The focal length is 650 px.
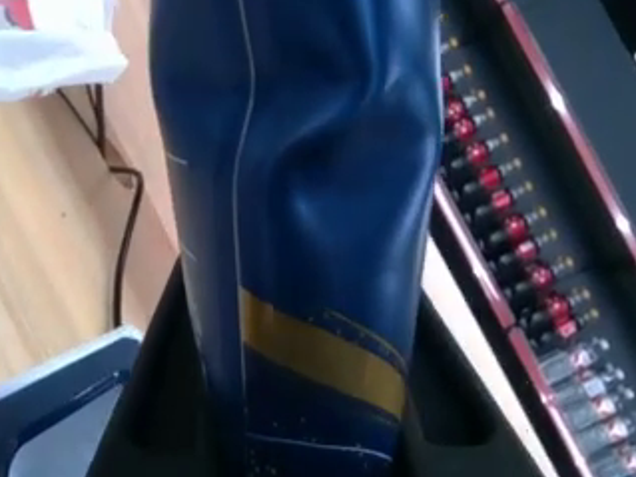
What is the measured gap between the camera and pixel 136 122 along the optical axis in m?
0.525

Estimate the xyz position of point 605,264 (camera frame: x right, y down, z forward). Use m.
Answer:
(0.821, 0.080, 1.984)

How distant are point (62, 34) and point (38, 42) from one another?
0.016m

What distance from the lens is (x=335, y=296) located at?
6.5 centimetres

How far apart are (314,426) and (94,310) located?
294mm

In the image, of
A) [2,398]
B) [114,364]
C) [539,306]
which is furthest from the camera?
[539,306]

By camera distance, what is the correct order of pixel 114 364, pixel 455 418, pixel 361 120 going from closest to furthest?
pixel 361 120, pixel 455 418, pixel 114 364

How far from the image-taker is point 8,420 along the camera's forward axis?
0.440 feet

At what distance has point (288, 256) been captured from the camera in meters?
0.062

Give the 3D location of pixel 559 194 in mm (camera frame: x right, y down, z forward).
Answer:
(688, -122, 1981)

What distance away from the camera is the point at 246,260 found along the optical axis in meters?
0.063

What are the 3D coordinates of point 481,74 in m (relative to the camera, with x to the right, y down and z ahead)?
(0.463, -0.468, 1.976)

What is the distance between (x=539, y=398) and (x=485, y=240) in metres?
0.485

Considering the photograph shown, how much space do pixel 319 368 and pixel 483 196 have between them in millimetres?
1944

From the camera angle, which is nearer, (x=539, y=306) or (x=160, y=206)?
(x=160, y=206)

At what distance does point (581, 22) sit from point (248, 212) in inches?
87.21

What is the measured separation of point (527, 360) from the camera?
6.354 ft

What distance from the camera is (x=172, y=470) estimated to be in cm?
7.1

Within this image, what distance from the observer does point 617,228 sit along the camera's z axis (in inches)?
74.69

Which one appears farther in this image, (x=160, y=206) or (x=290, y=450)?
(x=160, y=206)

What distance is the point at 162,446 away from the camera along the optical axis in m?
0.077

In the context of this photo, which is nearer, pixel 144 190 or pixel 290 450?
pixel 290 450
